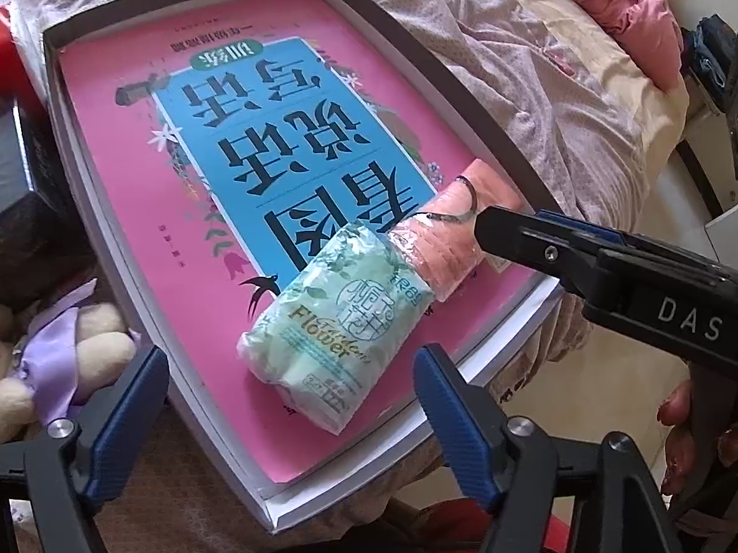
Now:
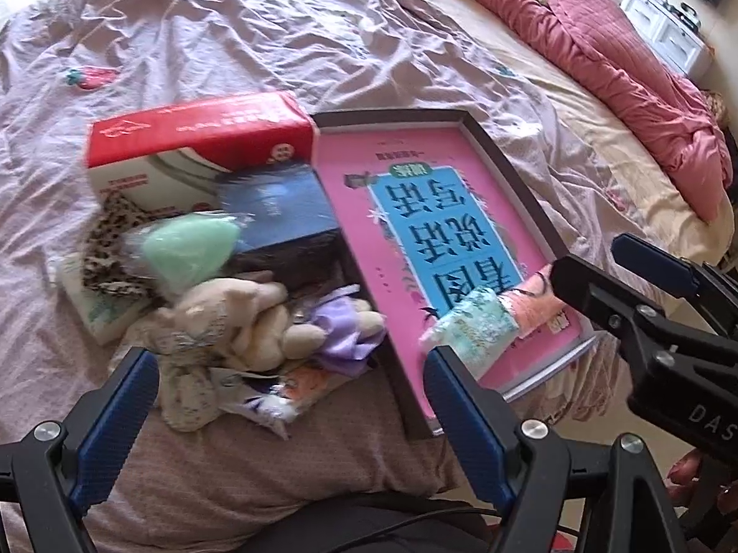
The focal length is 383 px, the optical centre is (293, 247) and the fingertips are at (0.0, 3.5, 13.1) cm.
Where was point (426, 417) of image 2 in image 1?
[250, 491]
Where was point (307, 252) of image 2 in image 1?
[10, 245]
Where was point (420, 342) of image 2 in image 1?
[239, 353]
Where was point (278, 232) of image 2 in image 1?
out of view
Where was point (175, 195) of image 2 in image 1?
out of view
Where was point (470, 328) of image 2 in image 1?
[322, 321]
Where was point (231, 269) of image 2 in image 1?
out of view
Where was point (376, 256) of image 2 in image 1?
[158, 207]
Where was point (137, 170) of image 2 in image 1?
out of view
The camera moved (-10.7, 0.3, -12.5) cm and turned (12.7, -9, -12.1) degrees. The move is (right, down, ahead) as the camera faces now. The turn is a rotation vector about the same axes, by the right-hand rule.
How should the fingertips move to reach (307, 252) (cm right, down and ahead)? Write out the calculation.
Match in image 1: (10, 245)
Lens distortion: too large to triangulate
Depth by eye ≈ 27.1 cm
Right of the camera = (x - centre x) * depth / focal length = (307 - 293) * 27.1 / 383 = 1.0 cm
Down from the camera = (y - centre y) * depth / focal length = (252 - 247) * 27.1 / 383 = 0.4 cm
Offset = (right, down, depth) - fingertips = (1.0, 0.4, 27.1) - (0.0, 3.5, 13.1) = (1.0, -3.1, 14.0) cm
Would closing now pinch that exact spot? no
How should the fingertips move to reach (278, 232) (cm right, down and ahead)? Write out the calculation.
Match in image 1: out of view, so can't triangulate
Depth by eye ≈ 25.6 cm
Right of the camera = (x - centre x) * depth / focal length = (278 - 293) * 25.6 / 383 = -1.0 cm
Down from the camera = (y - centre y) * depth / focal length = (232 - 247) * 25.6 / 383 = -1.0 cm
Offset = (right, down, depth) - fingertips = (-1.0, -1.0, 25.6) - (0.0, 3.5, 13.1) = (-1.0, -4.5, 12.5) cm
Would closing now pinch that exact spot? no
